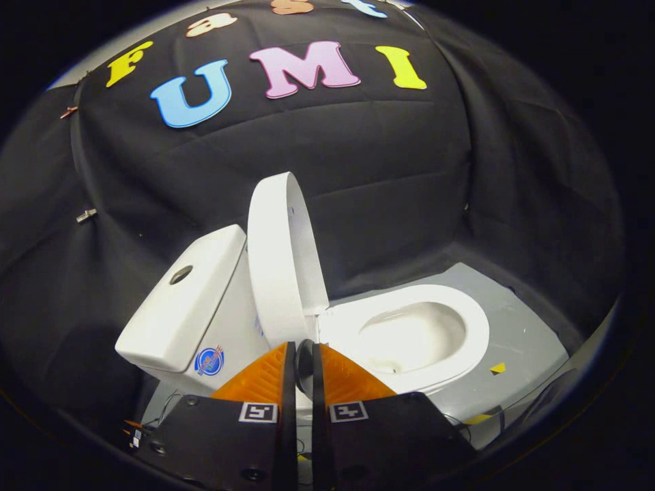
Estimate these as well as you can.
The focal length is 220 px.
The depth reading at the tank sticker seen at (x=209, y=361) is 20.2 cm.
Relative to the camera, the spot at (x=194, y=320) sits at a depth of 21.1 cm.
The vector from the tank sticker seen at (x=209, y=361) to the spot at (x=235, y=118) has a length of 80.4 cm.
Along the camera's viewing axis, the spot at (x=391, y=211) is 90.7 cm out.
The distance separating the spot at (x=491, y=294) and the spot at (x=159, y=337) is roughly 113.6 cm.
